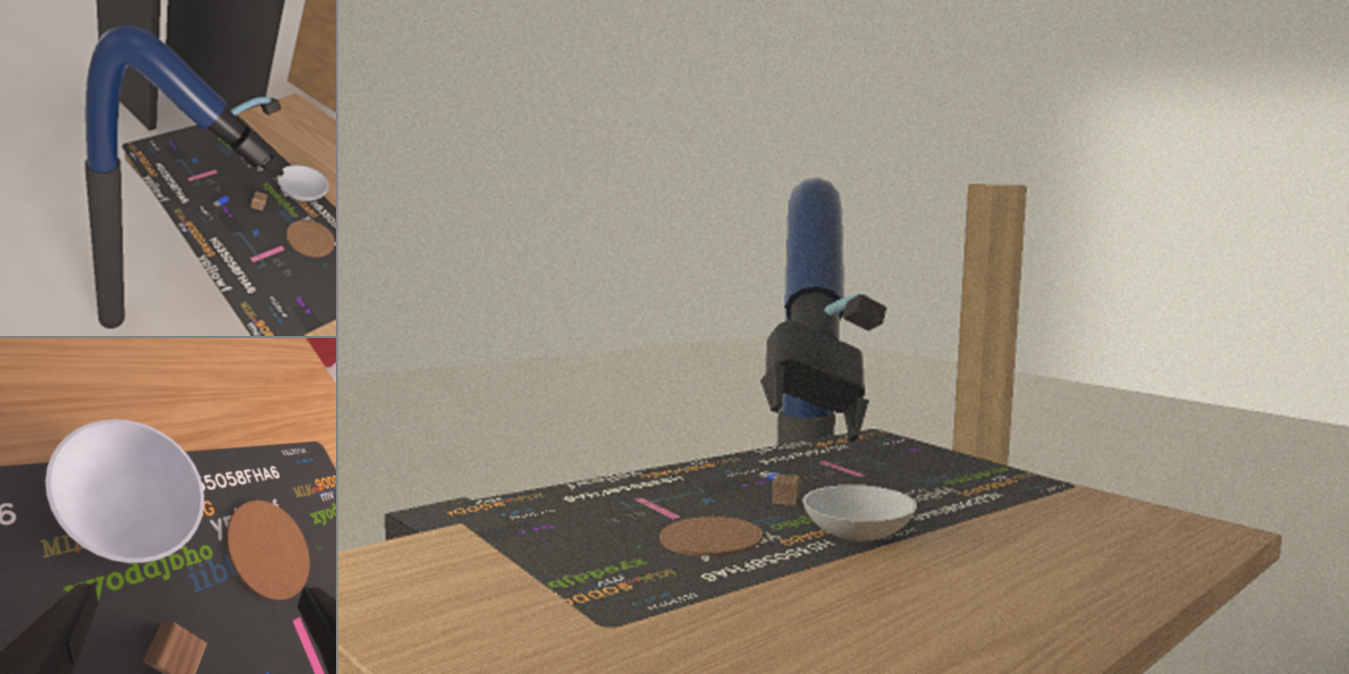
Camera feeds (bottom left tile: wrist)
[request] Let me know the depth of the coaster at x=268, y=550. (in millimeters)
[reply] About 256 millimeters.
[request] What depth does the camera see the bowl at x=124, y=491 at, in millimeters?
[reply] About 226 millimeters.
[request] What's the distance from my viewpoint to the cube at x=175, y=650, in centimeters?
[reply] About 16.8 centimeters.
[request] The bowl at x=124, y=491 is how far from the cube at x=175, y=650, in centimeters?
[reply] About 12.7 centimeters.
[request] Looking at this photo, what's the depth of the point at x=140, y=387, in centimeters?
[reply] About 28.5 centimeters.
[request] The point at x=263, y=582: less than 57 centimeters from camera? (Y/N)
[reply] Y.
